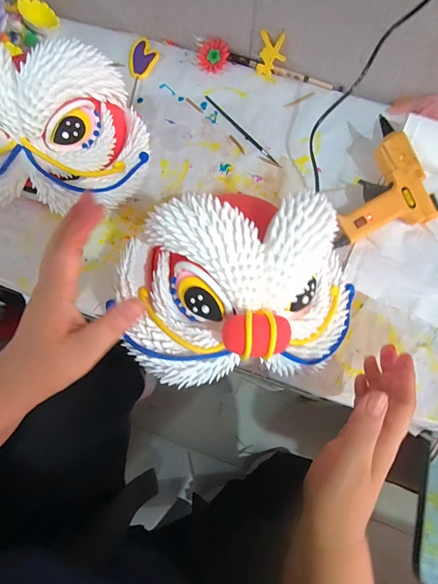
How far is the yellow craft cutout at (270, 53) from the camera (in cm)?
48.6
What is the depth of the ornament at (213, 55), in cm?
50.9
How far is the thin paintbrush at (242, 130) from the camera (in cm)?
47.5
